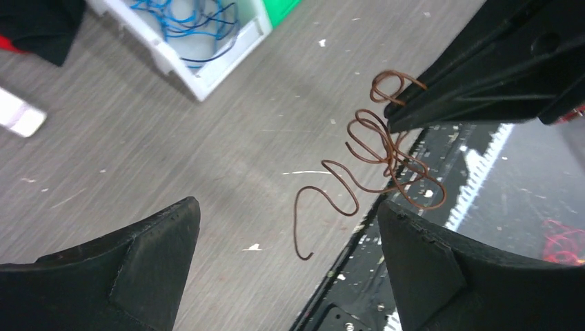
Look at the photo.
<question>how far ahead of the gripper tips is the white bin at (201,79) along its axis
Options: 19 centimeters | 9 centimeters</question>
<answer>19 centimeters</answer>
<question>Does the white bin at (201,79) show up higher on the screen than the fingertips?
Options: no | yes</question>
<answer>yes</answer>
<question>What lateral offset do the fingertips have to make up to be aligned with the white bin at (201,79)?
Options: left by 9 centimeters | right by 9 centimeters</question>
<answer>left by 9 centimeters</answer>
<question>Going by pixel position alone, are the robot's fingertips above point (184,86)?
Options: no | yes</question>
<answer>no</answer>
